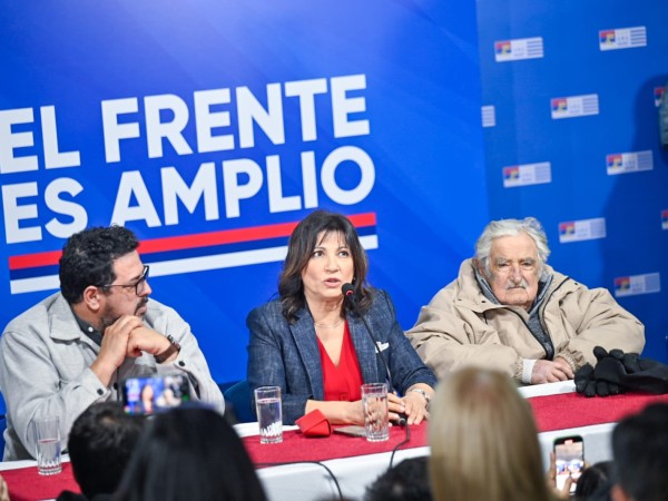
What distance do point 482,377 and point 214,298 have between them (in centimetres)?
533

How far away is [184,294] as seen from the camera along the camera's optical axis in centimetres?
808

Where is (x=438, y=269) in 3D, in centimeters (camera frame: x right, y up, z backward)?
(49, -9, -845)

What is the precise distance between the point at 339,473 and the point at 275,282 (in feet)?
12.0

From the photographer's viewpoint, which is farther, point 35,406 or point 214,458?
point 35,406

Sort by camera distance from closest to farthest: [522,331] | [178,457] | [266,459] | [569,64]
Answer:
[178,457] < [266,459] < [522,331] < [569,64]

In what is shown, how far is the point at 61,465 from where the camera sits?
16.6ft

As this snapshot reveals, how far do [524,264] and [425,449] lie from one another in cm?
271

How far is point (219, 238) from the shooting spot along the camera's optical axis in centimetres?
813

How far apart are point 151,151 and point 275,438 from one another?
2984 mm

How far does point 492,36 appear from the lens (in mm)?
10074

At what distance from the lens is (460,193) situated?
8.46m

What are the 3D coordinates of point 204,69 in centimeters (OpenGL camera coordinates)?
(-59, 82, -804)

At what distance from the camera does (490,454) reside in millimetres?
2805

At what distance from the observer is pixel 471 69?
842cm

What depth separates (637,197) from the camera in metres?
10.5

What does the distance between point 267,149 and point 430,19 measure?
3.24ft

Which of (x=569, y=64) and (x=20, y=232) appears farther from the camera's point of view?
(x=569, y=64)

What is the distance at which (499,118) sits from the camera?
10157mm

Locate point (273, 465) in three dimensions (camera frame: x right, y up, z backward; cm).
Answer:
(-16, -58, -476)

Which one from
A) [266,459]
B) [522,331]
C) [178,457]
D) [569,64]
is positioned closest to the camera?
[178,457]

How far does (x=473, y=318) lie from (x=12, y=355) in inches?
86.7

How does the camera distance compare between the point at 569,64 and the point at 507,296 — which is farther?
the point at 569,64
